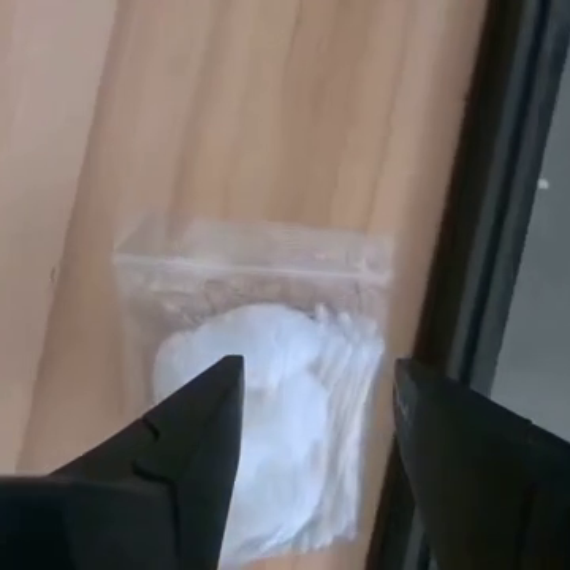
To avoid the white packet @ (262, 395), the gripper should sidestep right.
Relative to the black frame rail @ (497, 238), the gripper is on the left.
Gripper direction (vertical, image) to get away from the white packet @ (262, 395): up.
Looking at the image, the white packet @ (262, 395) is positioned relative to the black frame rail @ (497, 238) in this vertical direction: down.
